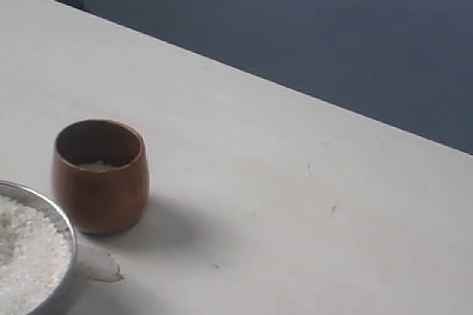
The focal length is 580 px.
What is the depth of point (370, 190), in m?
0.609
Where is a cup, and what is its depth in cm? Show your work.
Position in the image: (105, 186)
Edge pixels: (100, 120), (100, 234)
Size in the image = 234 - 120 = 114 px
Actual size ~ 9.3 cm
Distance from the camera = focal length * actual size / size in the image = 580 * 9.3 / 114 = 47.3 cm
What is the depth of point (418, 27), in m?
0.856
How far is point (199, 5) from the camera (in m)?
0.932
